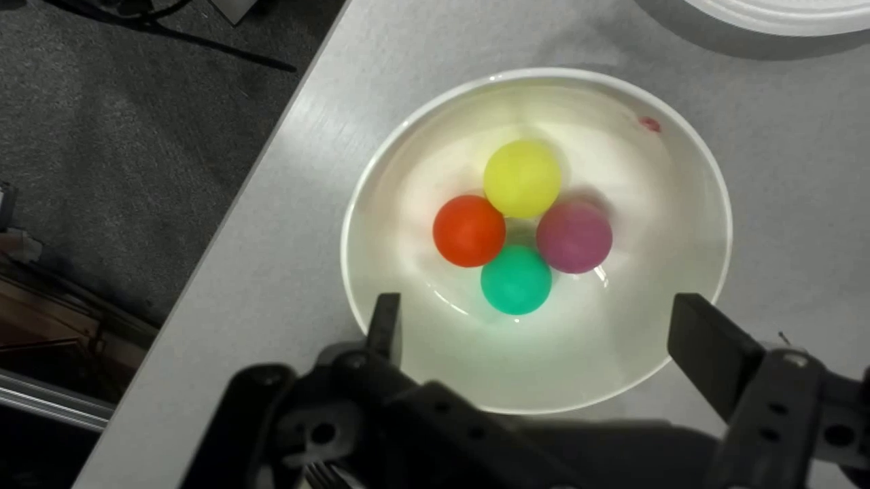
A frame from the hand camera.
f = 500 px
Determine the physical width of the orange-red ball seen at [469, 231]. Tell me briefly.
Answer: Around 3.9 cm across.
Width of the matte magenta-purple ball seen at [575, 238] please. Tell me briefly.
Answer: Around 3.9 cm across.
Hey, how wide's the matte bright green ball seen at [517, 280]? Tell me briefly.
Answer: roughly 3.8 cm
Width across the yellow ball seen at [523, 180], please. Tell me briefly.
Answer: Something like 3.9 cm.
